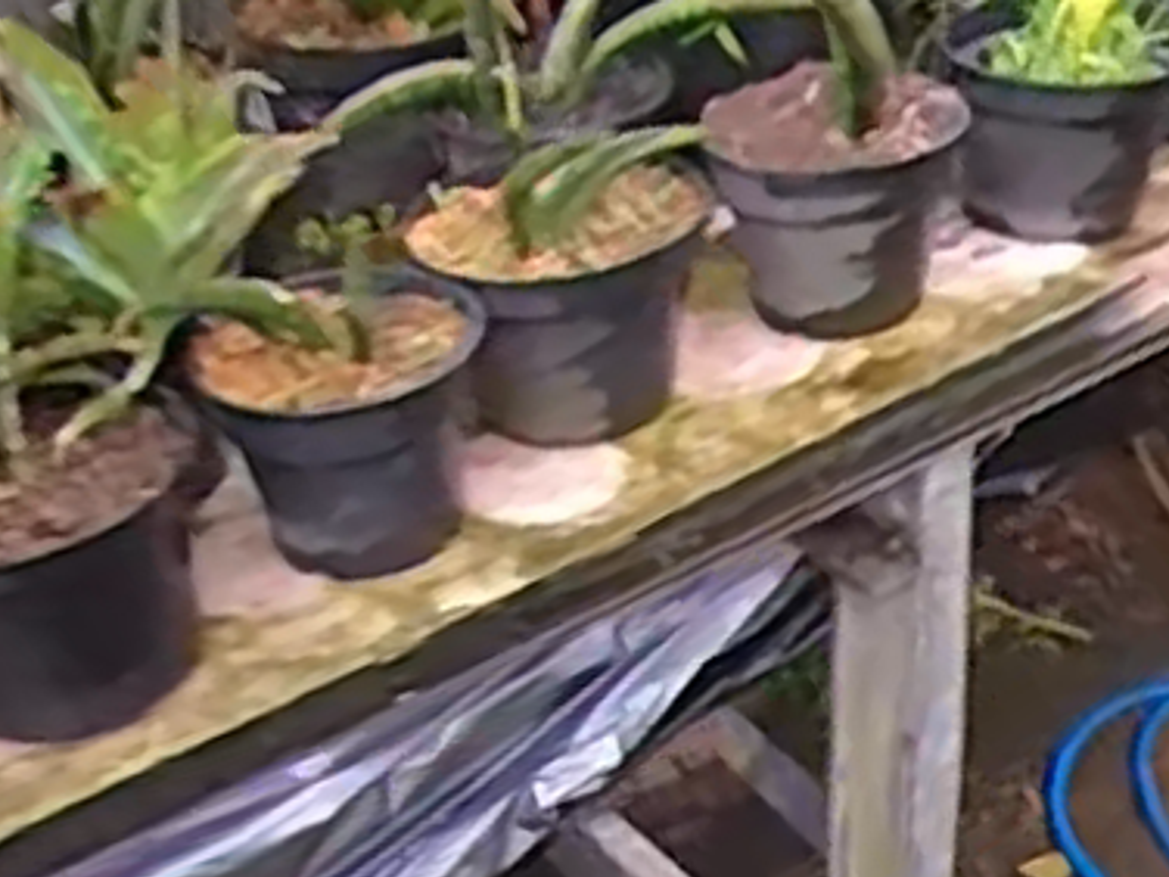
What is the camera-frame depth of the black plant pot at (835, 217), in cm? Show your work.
Edges: (826, 60), (826, 340)
Physical span across the line of sight ~ 13.6 cm
Span in pixels = 340 - 60 = 280 px
Focal length ~ 1890 px
Depth = focal length * physical span / span in pixels = 1890 * 13.6 / 280 = 91.8 cm
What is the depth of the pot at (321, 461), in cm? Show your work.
Edges: (377, 273), (375, 578)
Physical span across the line of sight ~ 12.7 cm
Span in pixels = sqrt((377 - 375)**2 + (578 - 273)**2) = 305 px
Depth = focal length * physical span / span in pixels = 1890 * 12.7 / 305 = 78.7 cm
